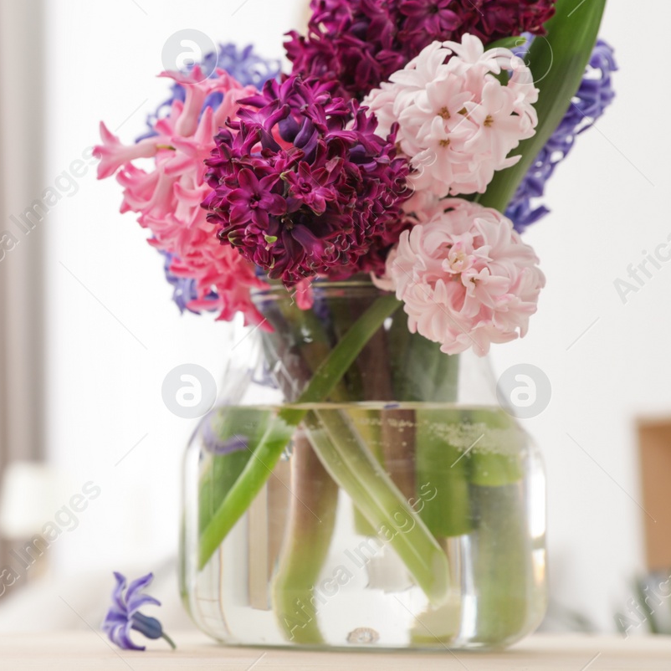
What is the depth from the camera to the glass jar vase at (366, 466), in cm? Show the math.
Edge pixels: (362, 275), (362, 648)
Actual size across the line of sight ≈ 15.3 cm
Apparent size = 648 - 275 = 373 px
Focal length ≈ 3210 px
Distance = focal length · actual size / apparent size = 3210 · 15.3 / 373 = 131.7 cm
